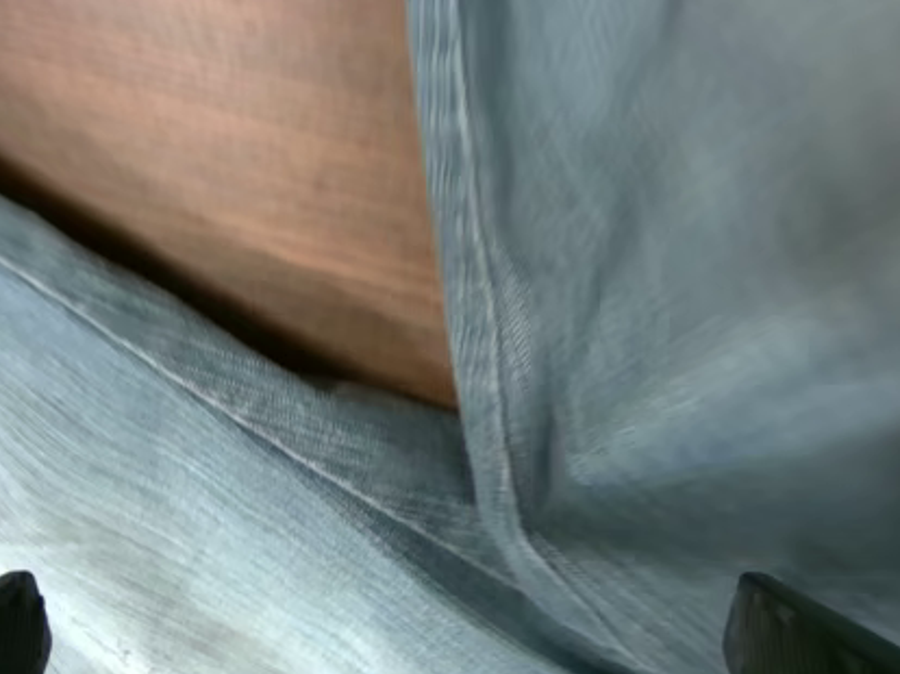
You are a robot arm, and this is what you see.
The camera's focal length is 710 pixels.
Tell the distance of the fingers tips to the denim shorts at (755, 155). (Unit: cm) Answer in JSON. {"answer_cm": 12.5}
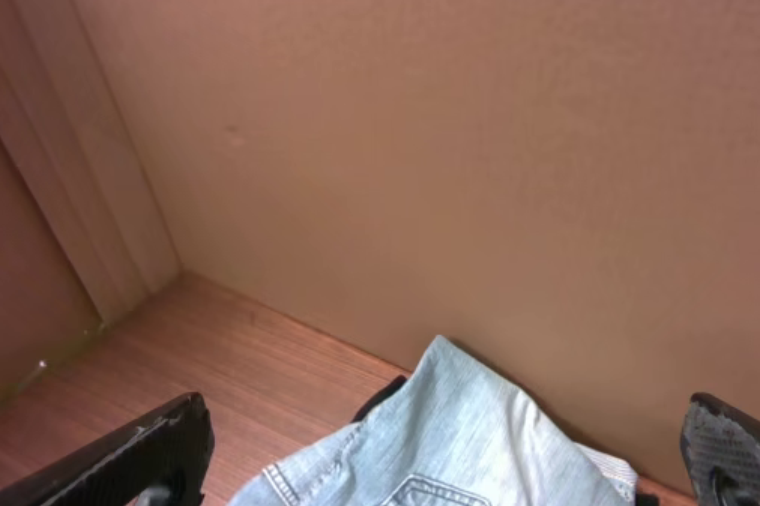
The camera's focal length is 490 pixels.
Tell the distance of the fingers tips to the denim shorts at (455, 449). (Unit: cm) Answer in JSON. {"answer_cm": 32.2}
